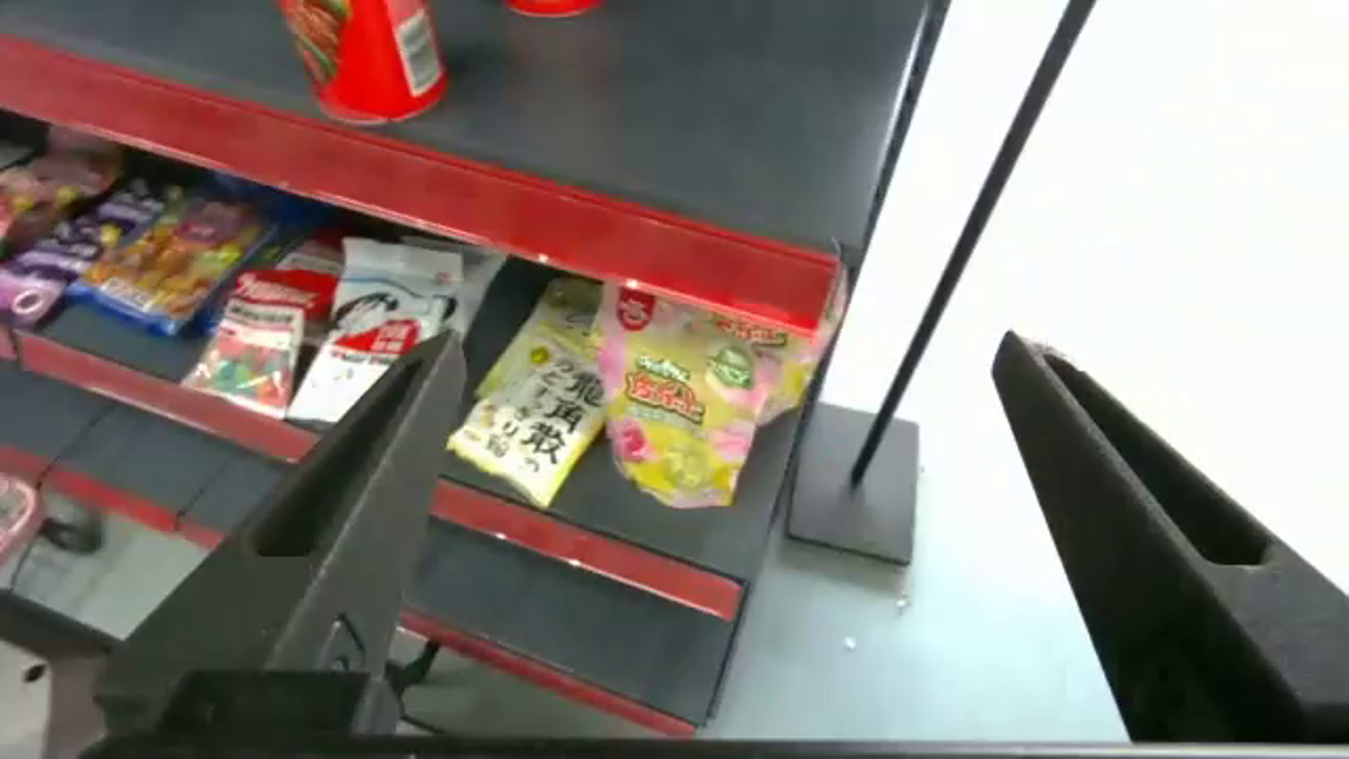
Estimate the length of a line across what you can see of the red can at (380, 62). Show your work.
Real size ≈ 6.1 cm
Edge pixels: (304, 62), (441, 62)
Size in pixels = 441 − 304 = 137 px
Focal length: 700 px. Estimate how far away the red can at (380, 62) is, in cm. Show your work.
Depth = focal length × real size ÷ size in pixels = 700 × 6.1 ÷ 137 = 31.2 cm
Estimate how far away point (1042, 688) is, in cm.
110.7
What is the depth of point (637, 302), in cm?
57.9
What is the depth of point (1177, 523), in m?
0.085
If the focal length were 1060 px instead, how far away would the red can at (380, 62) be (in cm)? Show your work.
Depth = focal length × real size ÷ size in pixels = 1060 × 6.1 ÷ 137 = 47.2 cm
